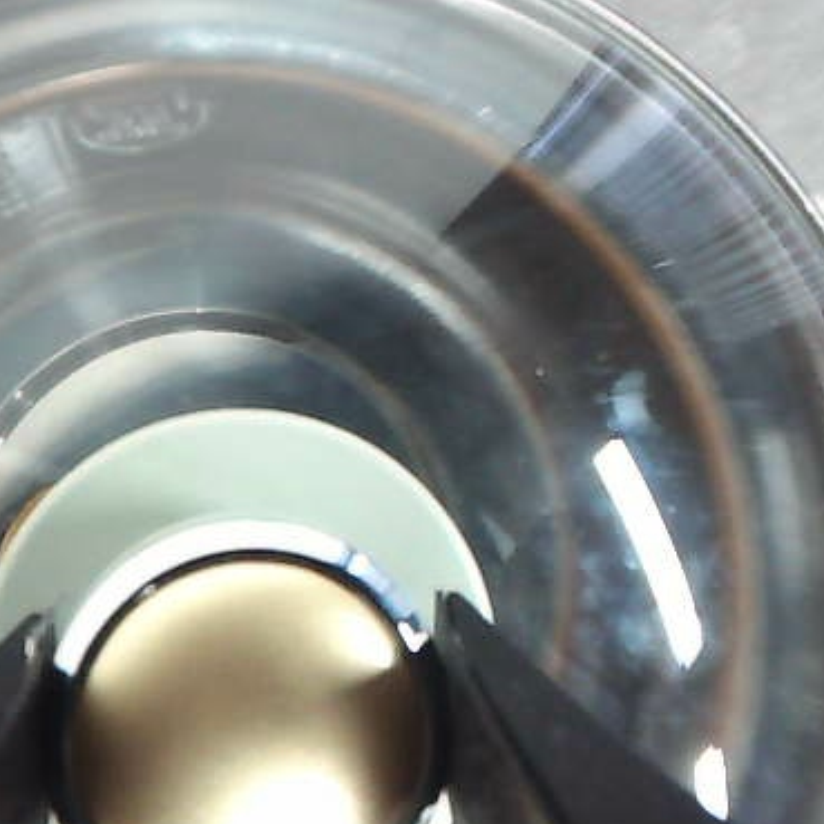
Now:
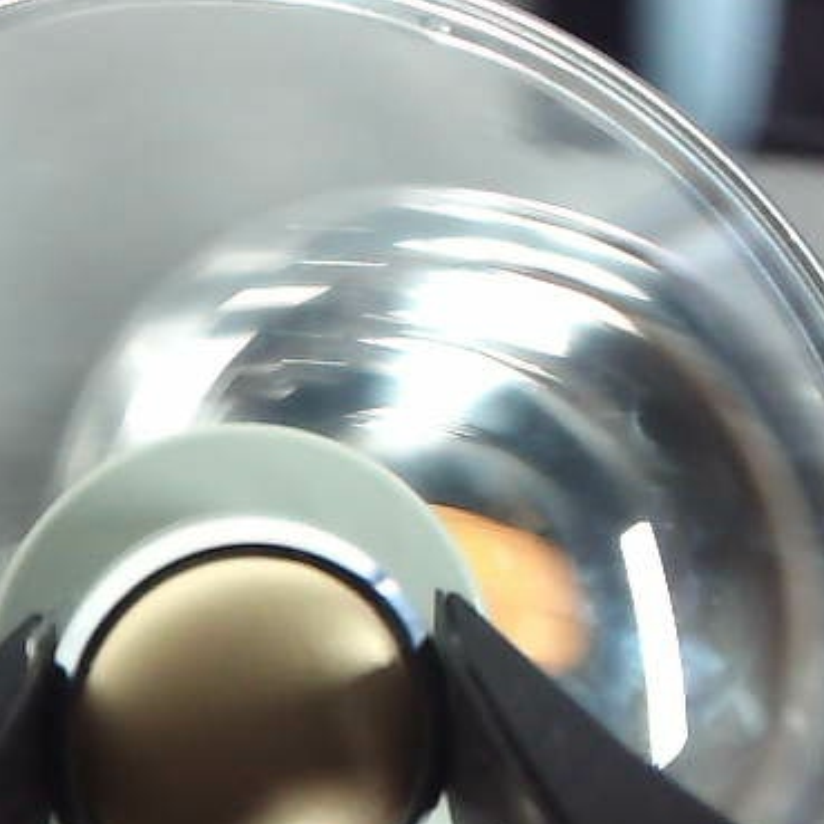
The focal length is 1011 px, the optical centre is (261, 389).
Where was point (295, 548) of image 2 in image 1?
moved
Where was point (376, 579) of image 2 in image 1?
moved
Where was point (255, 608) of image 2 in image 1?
moved
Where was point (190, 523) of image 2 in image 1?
moved
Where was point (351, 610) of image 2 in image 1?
moved
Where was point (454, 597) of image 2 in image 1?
on the gripper
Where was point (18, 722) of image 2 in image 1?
on the gripper
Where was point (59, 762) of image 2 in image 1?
on the gripper
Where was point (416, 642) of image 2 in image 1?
on the gripper
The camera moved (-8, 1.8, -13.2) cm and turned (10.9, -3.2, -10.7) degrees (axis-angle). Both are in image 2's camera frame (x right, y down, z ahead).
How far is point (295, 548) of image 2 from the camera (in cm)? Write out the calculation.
Same point in image 1: it moved, so can't triangulate
Estimated depth ≈ 10.4 cm
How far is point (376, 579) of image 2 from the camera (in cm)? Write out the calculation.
Same point in image 1: it moved, so can't triangulate
Estimated depth ≈ 10.3 cm
